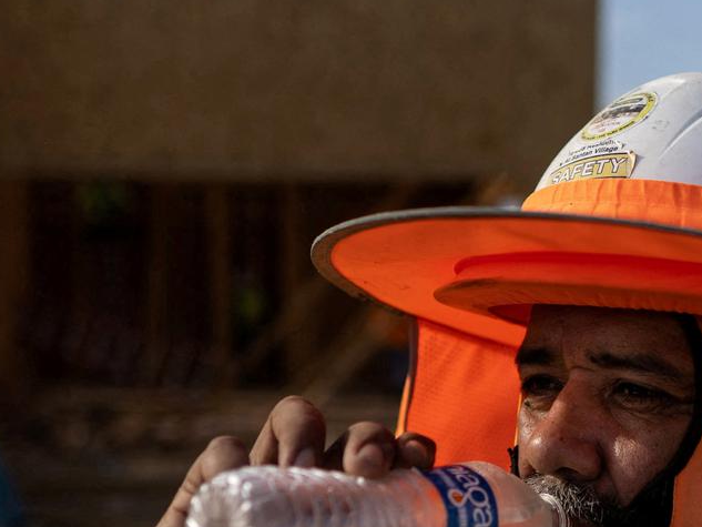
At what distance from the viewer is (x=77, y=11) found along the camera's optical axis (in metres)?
11.9

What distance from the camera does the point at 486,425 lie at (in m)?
2.11

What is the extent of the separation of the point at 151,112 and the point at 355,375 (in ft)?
14.5

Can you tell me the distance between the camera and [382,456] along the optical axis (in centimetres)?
135

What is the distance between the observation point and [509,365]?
2.16m

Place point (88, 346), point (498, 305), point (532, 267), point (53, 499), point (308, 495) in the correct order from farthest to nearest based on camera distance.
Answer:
point (88, 346) → point (53, 499) → point (498, 305) → point (532, 267) → point (308, 495)

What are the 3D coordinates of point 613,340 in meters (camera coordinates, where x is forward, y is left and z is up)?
(1.56, -0.37, -0.11)

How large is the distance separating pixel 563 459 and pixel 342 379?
1150cm

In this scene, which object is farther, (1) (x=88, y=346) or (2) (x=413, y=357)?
(1) (x=88, y=346)

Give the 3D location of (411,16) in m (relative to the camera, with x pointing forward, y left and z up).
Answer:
(12.03, -0.66, 2.54)

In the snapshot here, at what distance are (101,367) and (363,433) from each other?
48.6ft

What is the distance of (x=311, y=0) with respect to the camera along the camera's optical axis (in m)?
12.0

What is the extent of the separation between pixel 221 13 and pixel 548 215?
36.1ft

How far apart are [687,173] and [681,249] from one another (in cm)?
22

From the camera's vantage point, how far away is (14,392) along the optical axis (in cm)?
1373

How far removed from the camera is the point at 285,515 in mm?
1298

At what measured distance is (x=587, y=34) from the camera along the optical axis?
476 inches

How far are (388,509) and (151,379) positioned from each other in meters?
14.5

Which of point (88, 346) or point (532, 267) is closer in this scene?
point (532, 267)

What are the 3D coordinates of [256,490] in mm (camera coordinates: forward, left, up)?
(1287, 106, -258)

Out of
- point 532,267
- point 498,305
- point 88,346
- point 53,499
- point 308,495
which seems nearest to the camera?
point 308,495

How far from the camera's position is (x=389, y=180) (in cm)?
1230

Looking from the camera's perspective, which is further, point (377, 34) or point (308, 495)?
point (377, 34)
